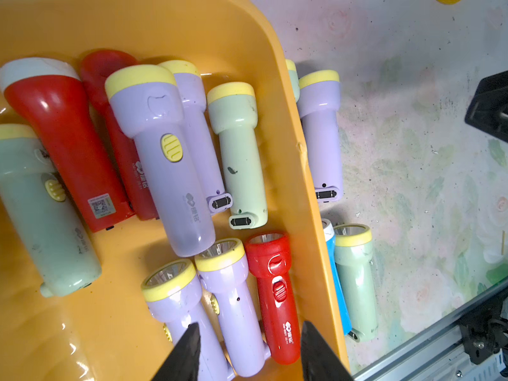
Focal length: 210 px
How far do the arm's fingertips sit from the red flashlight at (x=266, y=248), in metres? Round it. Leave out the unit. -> 0.10
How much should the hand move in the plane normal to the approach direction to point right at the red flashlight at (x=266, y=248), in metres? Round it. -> right 0.01; down 0.03
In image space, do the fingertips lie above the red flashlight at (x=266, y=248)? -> no
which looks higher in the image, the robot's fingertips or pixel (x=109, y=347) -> the robot's fingertips
